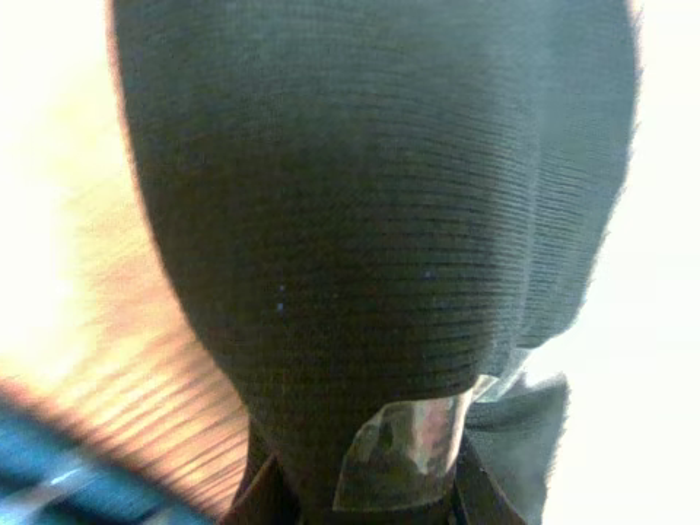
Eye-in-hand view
the spot at (x=680, y=175) distance from lens	18.2 centimeters
farther item, the spot at (x=325, y=369) vs the spot at (x=139, y=341)	The spot at (x=139, y=341)
front-most of the spot at (x=419, y=384), the spot at (x=203, y=378)	The spot at (x=419, y=384)
